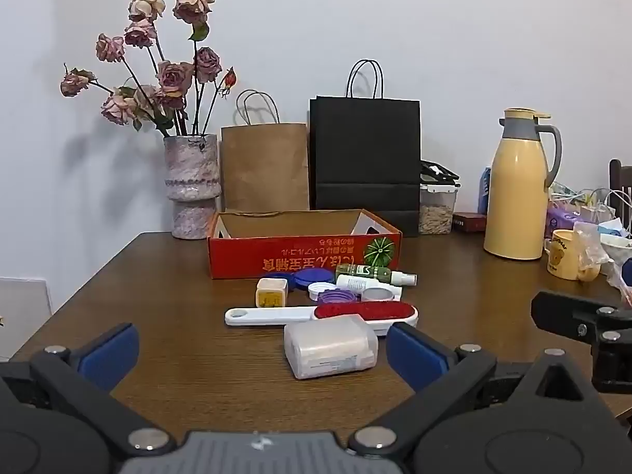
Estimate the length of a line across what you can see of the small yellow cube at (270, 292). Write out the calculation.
Physical size ~ 4.3 cm
Edge pixels: (255, 292), (287, 292)
Size in the image = 287 - 255 = 32 px
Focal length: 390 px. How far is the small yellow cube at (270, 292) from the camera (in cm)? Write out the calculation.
Distance = focal length * physical size / size in the image = 390 * 4.3 / 32 = 52.4 cm
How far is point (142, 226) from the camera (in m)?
1.01
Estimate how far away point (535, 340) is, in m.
0.39
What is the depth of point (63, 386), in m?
0.07
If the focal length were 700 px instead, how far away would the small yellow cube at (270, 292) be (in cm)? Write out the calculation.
Distance = focal length * physical size / size in the image = 700 * 4.3 / 32 = 94.1 cm
